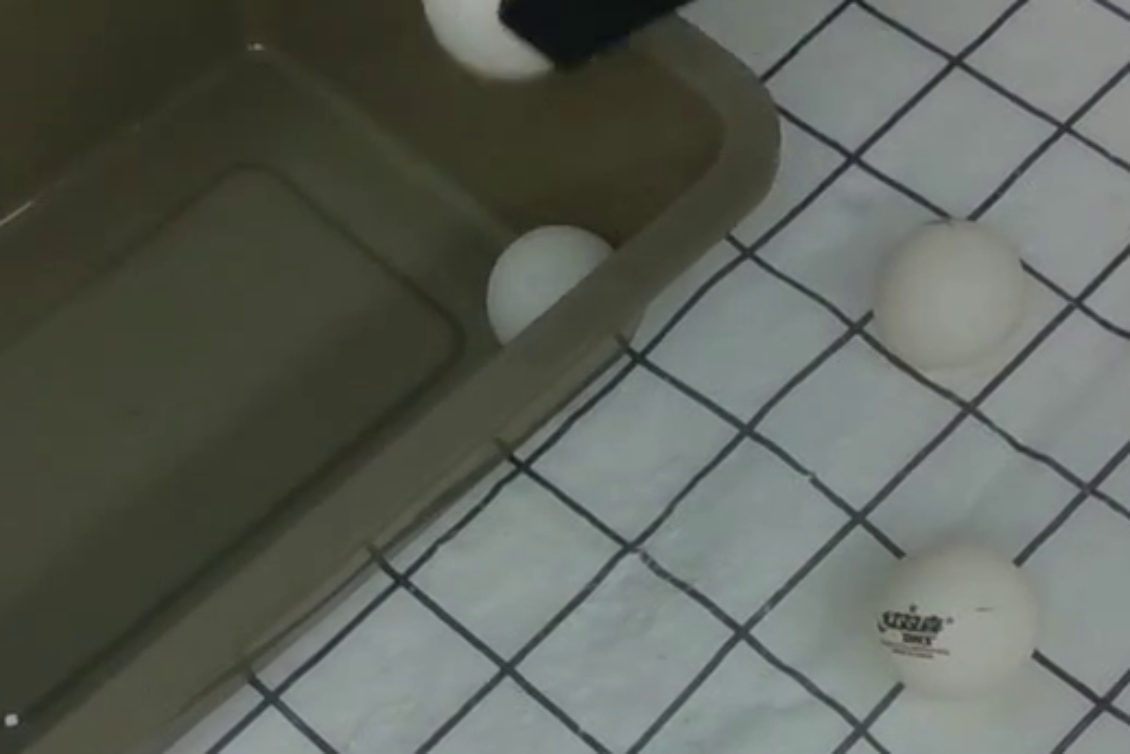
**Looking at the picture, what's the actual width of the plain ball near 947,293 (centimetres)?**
4.0 cm

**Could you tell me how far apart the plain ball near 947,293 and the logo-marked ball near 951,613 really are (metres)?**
0.112 m

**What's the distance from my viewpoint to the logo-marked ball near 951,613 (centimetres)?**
47.4 cm

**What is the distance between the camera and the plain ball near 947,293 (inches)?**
21.4 in

